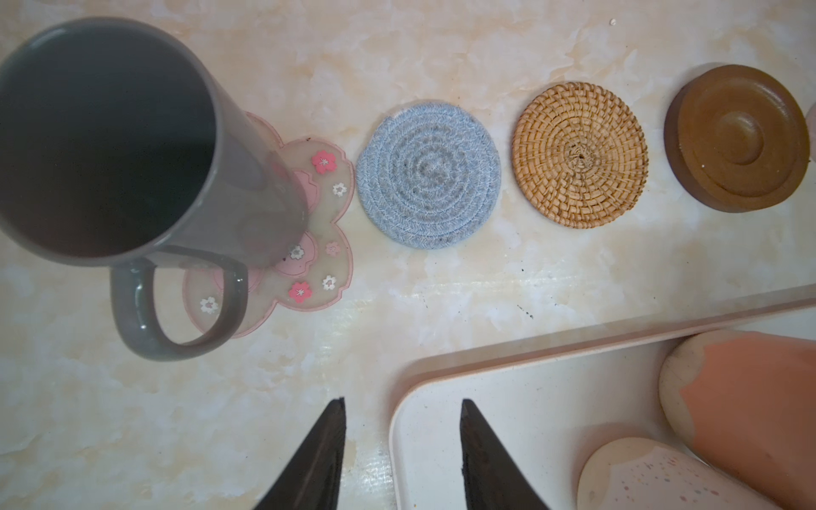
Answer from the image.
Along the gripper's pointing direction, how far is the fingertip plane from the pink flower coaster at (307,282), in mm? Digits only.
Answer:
113
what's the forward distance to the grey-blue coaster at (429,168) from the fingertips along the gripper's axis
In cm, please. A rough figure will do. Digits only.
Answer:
15
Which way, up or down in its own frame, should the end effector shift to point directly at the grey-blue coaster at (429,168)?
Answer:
up
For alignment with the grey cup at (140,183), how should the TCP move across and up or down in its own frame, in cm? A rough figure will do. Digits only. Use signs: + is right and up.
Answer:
(-14, 5)
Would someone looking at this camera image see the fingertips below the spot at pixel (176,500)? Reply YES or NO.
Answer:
NO.
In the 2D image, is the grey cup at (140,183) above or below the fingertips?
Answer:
Above.
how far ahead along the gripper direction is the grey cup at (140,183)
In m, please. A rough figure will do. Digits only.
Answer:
0.09
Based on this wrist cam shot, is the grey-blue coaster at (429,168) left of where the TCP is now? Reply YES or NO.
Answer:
NO.
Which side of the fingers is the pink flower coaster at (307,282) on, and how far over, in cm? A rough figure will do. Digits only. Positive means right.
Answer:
-7
